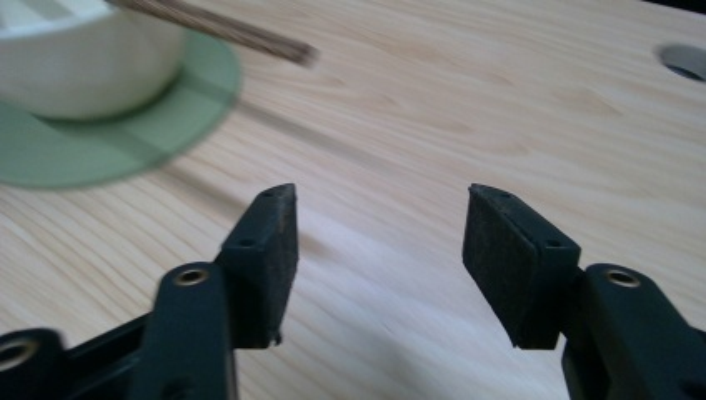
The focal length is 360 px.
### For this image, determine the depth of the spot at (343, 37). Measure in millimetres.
The camera is 268mm from the spot at (343, 37).

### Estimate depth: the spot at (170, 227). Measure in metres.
0.168m or so.

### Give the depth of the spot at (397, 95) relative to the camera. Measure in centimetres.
Around 22.9cm.

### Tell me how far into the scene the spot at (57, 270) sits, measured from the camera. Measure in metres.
I'd say 0.155m.

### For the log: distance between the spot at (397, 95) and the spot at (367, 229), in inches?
Roughly 4.0in.

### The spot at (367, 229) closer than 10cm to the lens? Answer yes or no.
No

